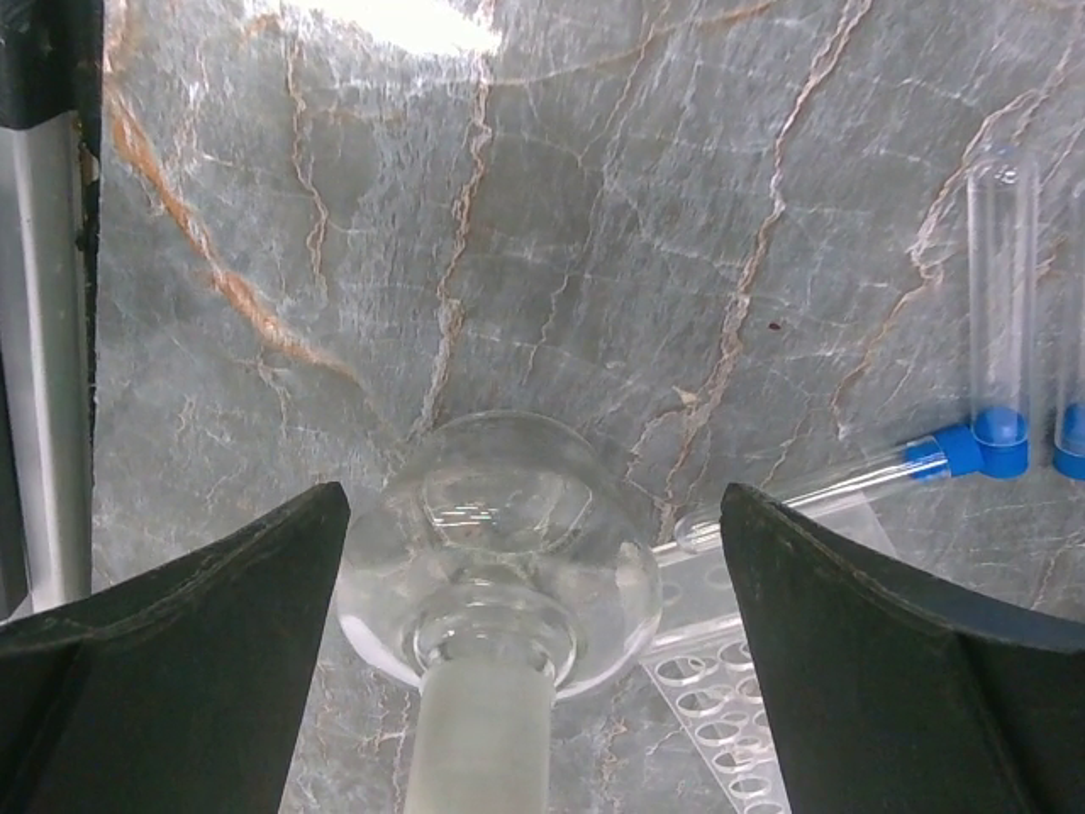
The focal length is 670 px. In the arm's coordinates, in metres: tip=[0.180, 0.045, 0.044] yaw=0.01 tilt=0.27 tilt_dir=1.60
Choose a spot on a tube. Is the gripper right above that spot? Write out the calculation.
Tube: at (1004, 185)
Going straight down, the gripper lands at: (532, 406)
Gap right in the image ≈ 0.105 m
Gap up in the image ≈ 0.060 m
Image right, in the arm's axes = (cos(yaw), sin(yaw)) = (cos(0.01), sin(0.01)) = (1.000, 0.010)
Image up, in the arm's axes = (-sin(yaw), cos(yaw)) = (-0.010, 1.000)
Move = gap right × image right + gap up × image up = 0.105 × (1.000, 0.010) + 0.060 × (-0.010, 1.000) = (0.104, 0.061) m
Goal = tip + move = (0.180, 0.045) + (0.104, 0.061) = (0.284, 0.106) m
Distance to move = √(0.104² + 0.061²) = 0.121 m
Lined up (within 0.02 m)? 0.121 ≥ 0.02, so no
